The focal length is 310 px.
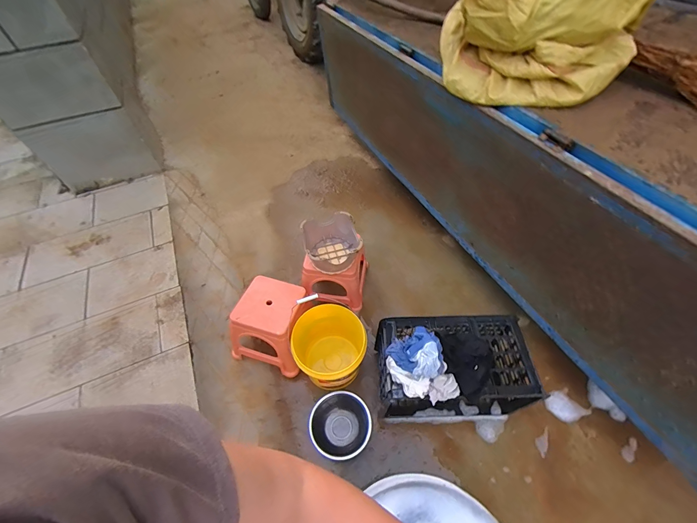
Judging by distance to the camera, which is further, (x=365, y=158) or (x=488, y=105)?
(x=365, y=158)

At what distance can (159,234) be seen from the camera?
1797 millimetres

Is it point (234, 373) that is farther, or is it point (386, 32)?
point (386, 32)

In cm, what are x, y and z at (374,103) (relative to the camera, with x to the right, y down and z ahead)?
(15.6, -94.4, 183.4)

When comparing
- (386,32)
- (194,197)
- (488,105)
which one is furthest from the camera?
(194,197)

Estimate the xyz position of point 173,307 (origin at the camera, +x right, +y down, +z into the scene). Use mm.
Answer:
(-844, 224, 1484)

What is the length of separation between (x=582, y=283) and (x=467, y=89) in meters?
0.72

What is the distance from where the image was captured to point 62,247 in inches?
76.21

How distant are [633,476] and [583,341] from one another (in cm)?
57.1

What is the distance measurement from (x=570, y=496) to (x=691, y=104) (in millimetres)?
1314

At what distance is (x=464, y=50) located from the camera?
3.346ft

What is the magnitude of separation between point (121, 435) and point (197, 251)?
67.17 inches

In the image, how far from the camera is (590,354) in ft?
3.34

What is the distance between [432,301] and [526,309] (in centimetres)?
41.2

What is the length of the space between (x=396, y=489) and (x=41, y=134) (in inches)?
113.19

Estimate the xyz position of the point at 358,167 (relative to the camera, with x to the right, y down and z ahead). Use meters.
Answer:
(0.065, -0.620, 2.029)

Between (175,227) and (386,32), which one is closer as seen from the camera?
(386,32)

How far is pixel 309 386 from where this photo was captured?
1.25m

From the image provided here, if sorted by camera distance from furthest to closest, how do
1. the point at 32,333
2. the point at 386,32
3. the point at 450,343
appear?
the point at 32,333
the point at 386,32
the point at 450,343

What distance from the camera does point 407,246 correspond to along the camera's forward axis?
170.3 centimetres

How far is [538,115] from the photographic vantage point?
3.051ft

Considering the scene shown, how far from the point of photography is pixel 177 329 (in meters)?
1.40

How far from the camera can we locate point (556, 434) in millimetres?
1148
